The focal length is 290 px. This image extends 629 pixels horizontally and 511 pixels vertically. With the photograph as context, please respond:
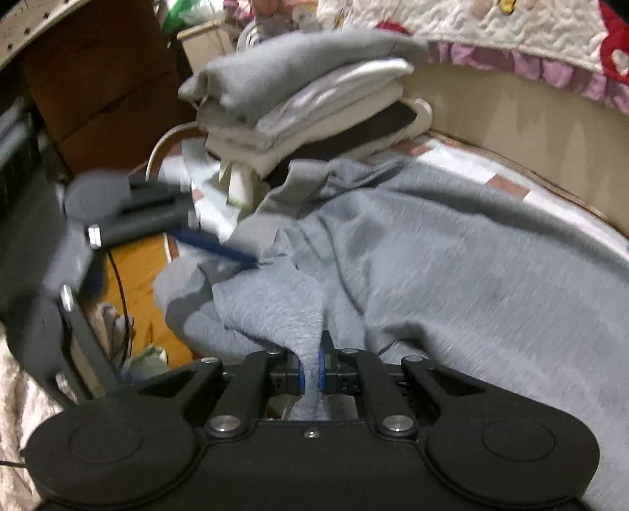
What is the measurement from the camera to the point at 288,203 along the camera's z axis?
0.36 m

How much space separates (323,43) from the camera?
291 mm

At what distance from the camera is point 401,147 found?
1.703ft

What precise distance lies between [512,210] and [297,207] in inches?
11.17

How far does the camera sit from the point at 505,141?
418 millimetres

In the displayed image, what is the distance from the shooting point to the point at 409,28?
0.41m

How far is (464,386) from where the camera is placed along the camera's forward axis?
0.07 m

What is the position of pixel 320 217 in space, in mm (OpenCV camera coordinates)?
(14, -65, 353)

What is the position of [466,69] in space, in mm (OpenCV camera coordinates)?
(294, -378, 390)

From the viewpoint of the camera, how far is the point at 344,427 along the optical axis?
57 mm

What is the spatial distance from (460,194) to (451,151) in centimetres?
21.3

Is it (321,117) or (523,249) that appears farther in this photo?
(321,117)

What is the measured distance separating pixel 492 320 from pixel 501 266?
0.07 m

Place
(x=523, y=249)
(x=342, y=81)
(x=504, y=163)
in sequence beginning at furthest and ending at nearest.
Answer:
(x=504, y=163), (x=342, y=81), (x=523, y=249)

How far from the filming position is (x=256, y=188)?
397 mm

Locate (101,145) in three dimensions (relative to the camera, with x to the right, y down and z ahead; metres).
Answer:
(-0.494, -0.299, 0.514)

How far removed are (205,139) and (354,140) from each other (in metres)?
0.42

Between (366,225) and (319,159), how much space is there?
160 mm

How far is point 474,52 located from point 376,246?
408 millimetres

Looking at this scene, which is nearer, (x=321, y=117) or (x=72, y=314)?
(x=72, y=314)

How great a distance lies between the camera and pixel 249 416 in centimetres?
5.9

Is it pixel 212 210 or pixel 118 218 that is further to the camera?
pixel 212 210

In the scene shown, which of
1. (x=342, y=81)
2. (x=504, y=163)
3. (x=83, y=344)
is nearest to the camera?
(x=83, y=344)
